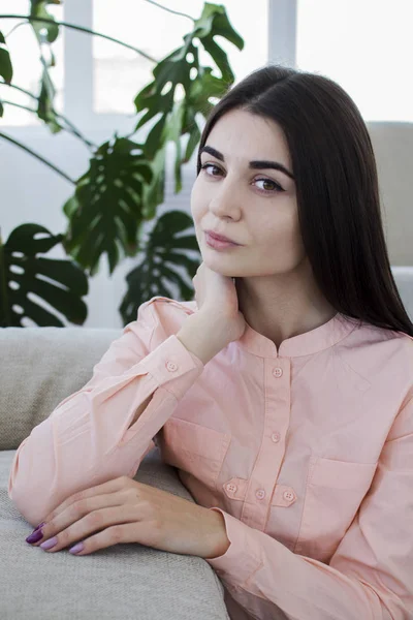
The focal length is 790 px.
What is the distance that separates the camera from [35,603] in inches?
33.5

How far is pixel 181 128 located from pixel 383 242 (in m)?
1.22

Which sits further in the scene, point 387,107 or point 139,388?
point 387,107

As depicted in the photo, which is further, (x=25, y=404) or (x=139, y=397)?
(x=25, y=404)

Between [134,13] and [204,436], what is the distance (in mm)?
2511

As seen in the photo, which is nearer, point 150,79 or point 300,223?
point 300,223

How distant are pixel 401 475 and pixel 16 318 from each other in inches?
61.7

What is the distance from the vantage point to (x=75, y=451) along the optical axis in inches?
41.3

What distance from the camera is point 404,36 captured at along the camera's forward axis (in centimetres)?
322

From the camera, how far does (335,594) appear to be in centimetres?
99

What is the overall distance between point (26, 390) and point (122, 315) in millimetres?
1134

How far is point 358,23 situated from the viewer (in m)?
3.20

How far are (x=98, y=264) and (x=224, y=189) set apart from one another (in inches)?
53.5

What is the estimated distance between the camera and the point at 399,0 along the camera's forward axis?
322 cm

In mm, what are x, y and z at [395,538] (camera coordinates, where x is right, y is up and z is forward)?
(244, -295, 1024)

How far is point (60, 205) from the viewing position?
3.17m

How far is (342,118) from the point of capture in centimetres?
105

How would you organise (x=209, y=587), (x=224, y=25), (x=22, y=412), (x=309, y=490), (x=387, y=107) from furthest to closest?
(x=387, y=107) > (x=224, y=25) > (x=22, y=412) > (x=309, y=490) > (x=209, y=587)

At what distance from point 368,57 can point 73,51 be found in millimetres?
1188

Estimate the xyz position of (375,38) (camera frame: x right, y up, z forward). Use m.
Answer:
(0.68, 1.09, 3.20)

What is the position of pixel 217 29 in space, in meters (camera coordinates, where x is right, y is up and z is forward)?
(0.03, 0.79, 2.23)

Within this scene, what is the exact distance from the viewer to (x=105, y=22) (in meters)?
3.24

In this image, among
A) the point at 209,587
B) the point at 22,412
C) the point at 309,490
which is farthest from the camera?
the point at 22,412
